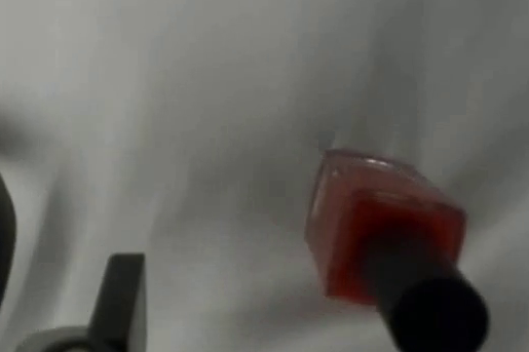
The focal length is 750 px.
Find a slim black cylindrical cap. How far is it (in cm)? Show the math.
Position in the image: (429, 302)
Edges: (383, 319), (462, 276)
Apparent size = √((462 − 383)² + (319 − 276)²) = 90 px
True size ≈ 1.6 cm
Depth = focal length × true size ÷ apparent size = 750 × 1.6 ÷ 90 = 13.3 cm
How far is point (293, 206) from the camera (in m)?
0.208
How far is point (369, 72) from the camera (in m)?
0.199
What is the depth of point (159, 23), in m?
0.199
